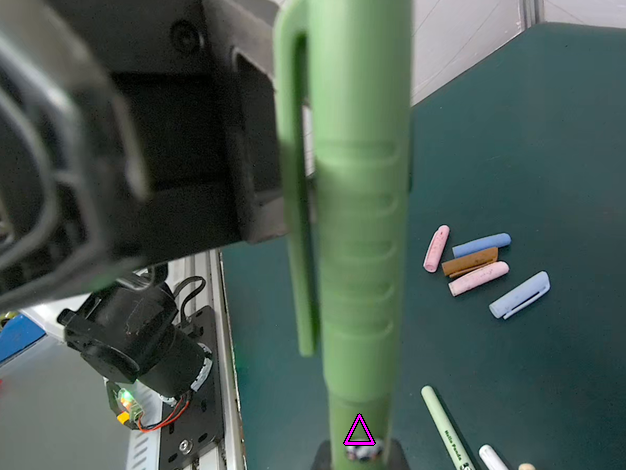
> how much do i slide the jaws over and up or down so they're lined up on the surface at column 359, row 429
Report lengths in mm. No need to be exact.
Right 1 mm, up 35 mm
